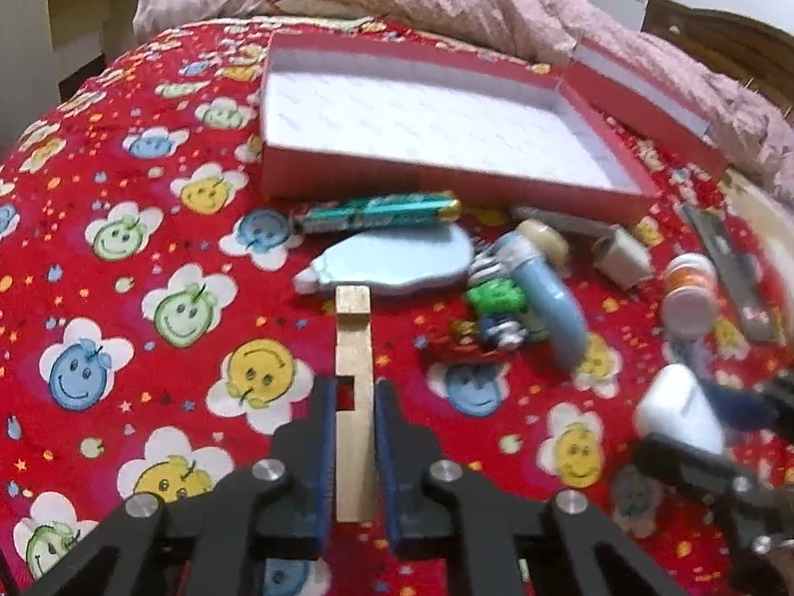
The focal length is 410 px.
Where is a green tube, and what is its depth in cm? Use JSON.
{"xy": [380, 214], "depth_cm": 18.6}
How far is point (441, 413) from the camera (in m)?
0.15
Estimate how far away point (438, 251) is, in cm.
18.7
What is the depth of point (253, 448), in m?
0.14
